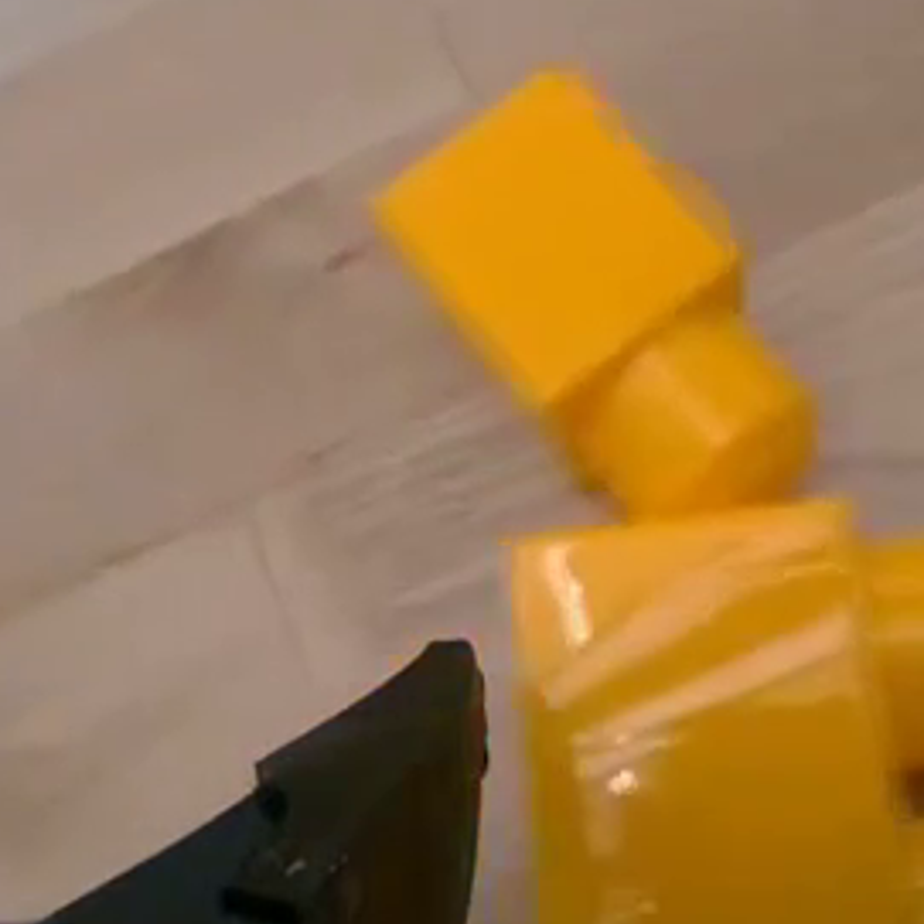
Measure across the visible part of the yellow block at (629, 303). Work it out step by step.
True size ≈ 3.1 cm
Edge pixels: (518, 398), (721, 226)
Size in the image = sqrt((721 - 518)^2 + (398 - 226)^2) = 266 px
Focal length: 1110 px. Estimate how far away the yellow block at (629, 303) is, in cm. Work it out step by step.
Depth = focal length * true size / size in the image = 1110 * 3.1 / 266 = 12.9 cm
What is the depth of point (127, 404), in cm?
16.9
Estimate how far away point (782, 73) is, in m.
0.168
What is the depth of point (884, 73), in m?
0.166
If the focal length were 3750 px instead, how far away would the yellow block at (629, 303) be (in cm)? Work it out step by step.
Depth = focal length * true size / size in the image = 3750 * 3.1 / 266 = 43.7 cm
